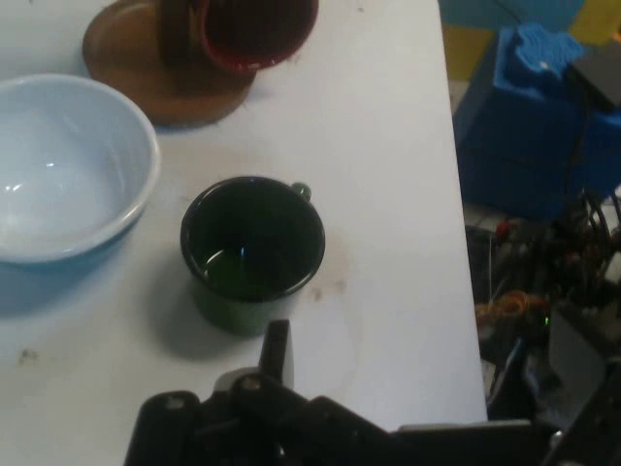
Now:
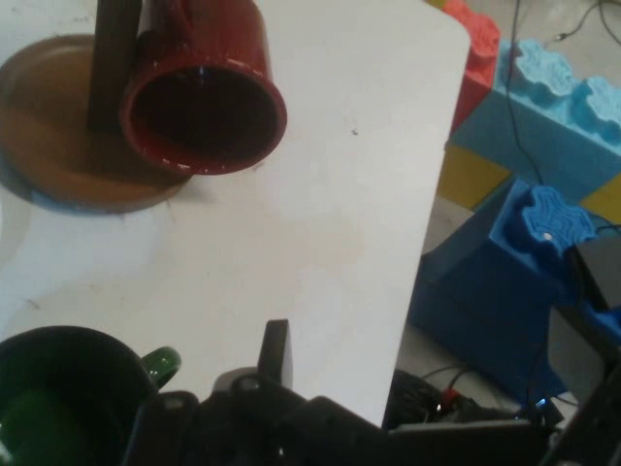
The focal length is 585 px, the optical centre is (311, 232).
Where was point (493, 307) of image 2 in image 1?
[514, 148]
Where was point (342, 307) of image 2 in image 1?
[402, 142]
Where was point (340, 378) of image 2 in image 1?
[420, 190]
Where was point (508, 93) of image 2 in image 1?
out of view
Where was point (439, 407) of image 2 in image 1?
[494, 241]
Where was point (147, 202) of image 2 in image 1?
[231, 107]
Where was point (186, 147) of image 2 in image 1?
[245, 53]
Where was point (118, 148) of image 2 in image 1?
[193, 74]
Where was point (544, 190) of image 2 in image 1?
[528, 27]
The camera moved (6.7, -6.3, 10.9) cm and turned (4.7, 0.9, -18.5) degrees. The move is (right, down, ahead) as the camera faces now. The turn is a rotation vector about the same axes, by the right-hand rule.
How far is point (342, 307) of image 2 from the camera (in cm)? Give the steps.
Same point in image 1: (402, 142)
Lens distortion: small
Without the rotation = (402, 142) rotated by (-4.7, -0.9, 18.5) degrees = (408, 222)
Disparity in y = 222 − 307 = -85 px
Pixels from centre = 222 − 232 = -10 px
Depth = (focal length × move down − pixels from centre × move ahead) ÷ disparity = (585 × (-6.3) − (-10) × 10.9) ÷ (-85) = (-3685.5 − (-109)) ÷ (-85) = -3576.5 ÷ (-85) = 42.1 cm
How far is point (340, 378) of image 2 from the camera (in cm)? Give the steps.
Same point in image 1: (420, 190)
Lens distortion: small
Without the rotation = (420, 190) rotated by (-4.7, -0.9, 18.5) degrees = (411, 272)
Disparity in y = 272 − 378 = -106 px
Pixels from centre = 272 − 232 = 40 px
Depth = (focal length × move down − pixels from centre × move ahead) ÷ disparity = (585 × (-6.3) − 40 × 10.9) ÷ (-106) = (-3685.5 − 436) ÷ (-106) = -4121.5 ÷ (-106) = 38.9 cm
